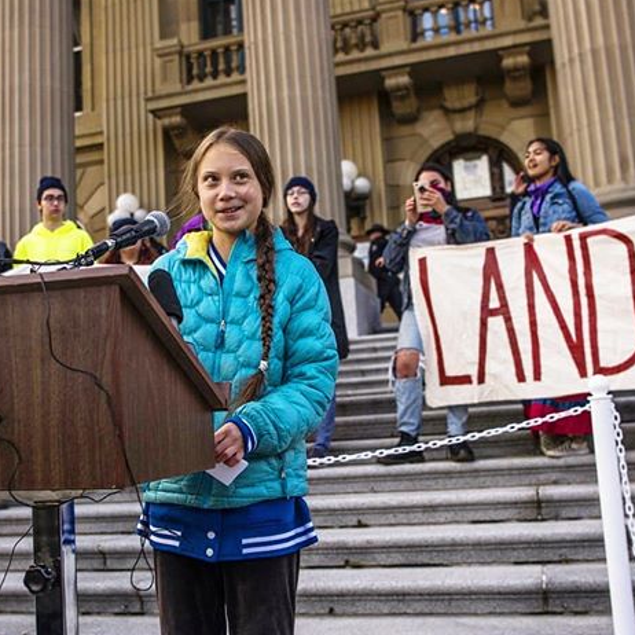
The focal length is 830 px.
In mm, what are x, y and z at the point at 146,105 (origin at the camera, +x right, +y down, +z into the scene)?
(-3641, -4513, 17513)

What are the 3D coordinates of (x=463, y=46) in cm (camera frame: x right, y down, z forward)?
(274, -511, 1591)

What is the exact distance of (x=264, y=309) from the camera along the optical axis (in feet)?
7.32

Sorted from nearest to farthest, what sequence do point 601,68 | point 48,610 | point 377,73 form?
point 48,610 < point 601,68 < point 377,73

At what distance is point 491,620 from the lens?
417cm

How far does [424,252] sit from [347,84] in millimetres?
11075

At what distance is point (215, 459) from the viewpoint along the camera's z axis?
6.45 feet

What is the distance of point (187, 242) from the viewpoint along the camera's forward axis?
2.33 meters

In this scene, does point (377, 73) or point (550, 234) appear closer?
point (550, 234)

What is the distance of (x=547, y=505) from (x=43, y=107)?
971cm

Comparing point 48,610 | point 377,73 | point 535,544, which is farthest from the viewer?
point 377,73

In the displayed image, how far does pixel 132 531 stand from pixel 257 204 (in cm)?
399

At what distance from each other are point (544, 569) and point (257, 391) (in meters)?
2.94

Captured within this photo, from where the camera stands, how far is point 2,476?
1.61 metres

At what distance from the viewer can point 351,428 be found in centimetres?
712

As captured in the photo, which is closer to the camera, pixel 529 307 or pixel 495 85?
pixel 529 307

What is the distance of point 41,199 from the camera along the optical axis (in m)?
6.79

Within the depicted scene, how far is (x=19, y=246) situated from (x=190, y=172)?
16.7 feet

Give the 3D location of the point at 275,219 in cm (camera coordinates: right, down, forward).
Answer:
(-51, -119, 1005)

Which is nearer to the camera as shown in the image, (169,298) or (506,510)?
(169,298)

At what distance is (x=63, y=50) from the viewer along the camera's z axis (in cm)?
1236

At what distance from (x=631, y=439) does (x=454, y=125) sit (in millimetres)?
11781

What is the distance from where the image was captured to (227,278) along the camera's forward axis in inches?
90.2
